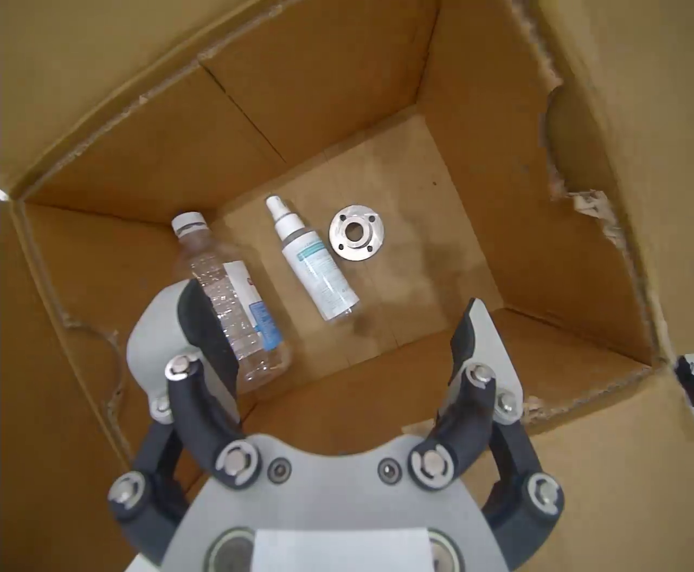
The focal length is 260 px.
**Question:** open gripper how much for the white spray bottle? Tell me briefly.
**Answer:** Best guess: 3.8cm.

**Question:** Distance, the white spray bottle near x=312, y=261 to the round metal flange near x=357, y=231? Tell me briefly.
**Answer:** Around 6.1cm.

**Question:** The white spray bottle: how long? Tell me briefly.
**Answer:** 14.0cm.

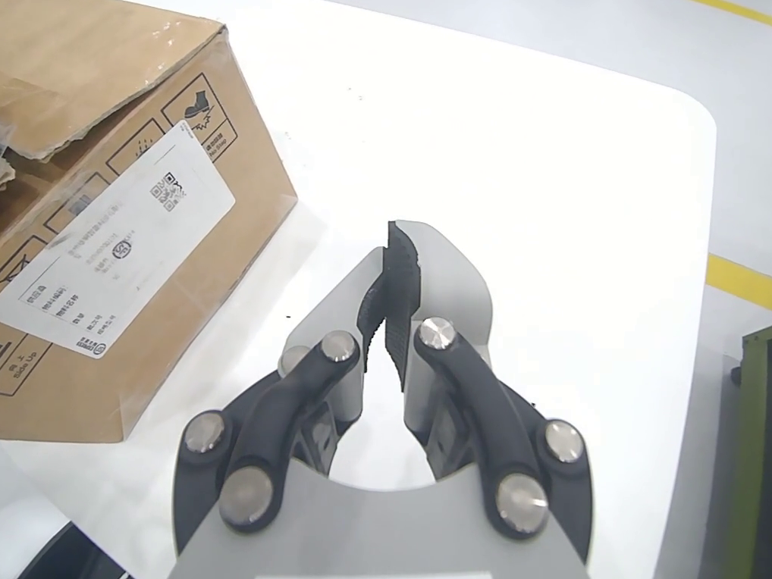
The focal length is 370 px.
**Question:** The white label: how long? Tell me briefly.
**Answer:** 12.9cm.

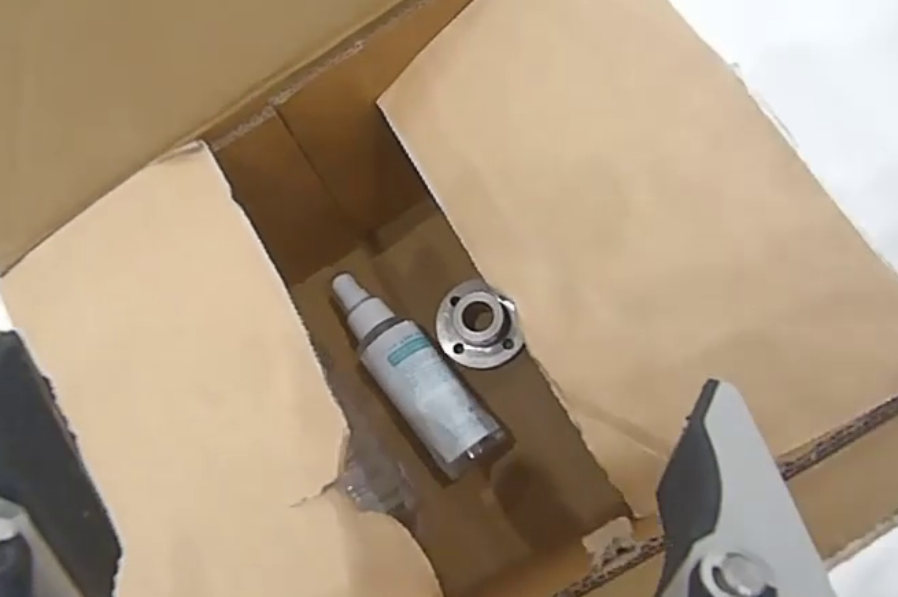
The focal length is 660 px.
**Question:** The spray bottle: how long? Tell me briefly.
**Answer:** 14.2cm.

